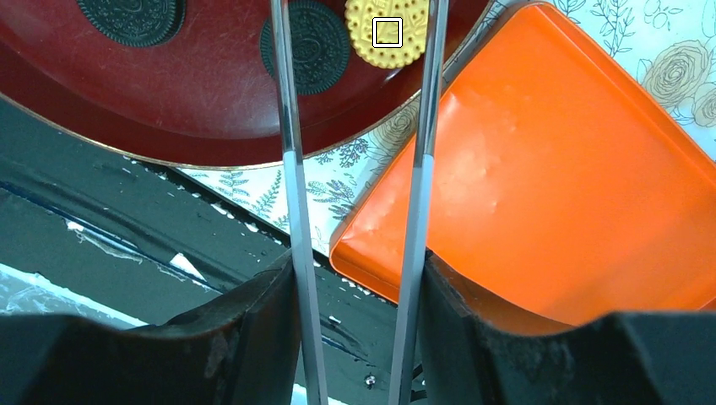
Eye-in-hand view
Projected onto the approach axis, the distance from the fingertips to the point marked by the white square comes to 11cm.
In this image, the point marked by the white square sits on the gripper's right.
